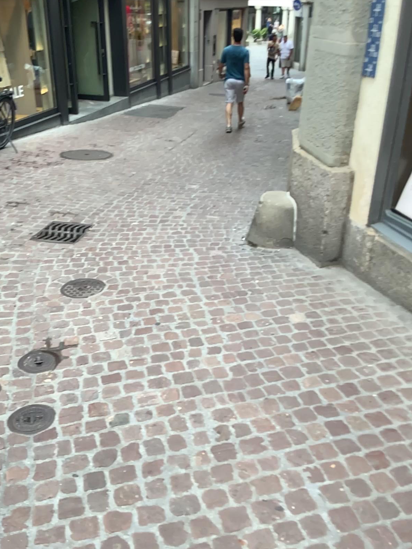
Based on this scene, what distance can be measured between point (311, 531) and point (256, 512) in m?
0.20

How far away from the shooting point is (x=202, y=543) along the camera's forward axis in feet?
6.03

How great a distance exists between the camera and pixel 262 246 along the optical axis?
4.32m

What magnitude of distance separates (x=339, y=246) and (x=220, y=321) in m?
1.21

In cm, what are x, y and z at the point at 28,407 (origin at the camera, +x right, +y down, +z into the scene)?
(-81, 61, 253)

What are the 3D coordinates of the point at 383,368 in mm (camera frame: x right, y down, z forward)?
(895, 471, 2768)

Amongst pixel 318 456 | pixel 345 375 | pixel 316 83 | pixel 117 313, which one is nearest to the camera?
pixel 318 456

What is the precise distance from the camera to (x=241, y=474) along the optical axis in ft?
7.00

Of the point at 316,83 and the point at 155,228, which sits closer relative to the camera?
the point at 316,83

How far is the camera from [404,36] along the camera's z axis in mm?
3091

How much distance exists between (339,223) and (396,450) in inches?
76.2

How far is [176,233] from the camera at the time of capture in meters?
4.67

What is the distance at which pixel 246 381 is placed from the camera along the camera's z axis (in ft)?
8.87

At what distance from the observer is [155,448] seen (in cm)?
228

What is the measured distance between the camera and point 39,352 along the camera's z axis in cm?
295

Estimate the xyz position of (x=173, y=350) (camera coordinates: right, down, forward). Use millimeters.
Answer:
(-172, 407, 2965)

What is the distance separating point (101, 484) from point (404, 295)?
2.07 meters

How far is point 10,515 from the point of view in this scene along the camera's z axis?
1970 millimetres

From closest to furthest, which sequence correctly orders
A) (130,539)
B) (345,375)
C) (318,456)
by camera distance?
(130,539), (318,456), (345,375)

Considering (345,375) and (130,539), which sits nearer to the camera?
(130,539)

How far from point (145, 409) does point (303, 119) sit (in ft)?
8.26

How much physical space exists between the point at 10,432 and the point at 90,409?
35 cm

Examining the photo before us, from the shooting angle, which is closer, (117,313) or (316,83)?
(117,313)
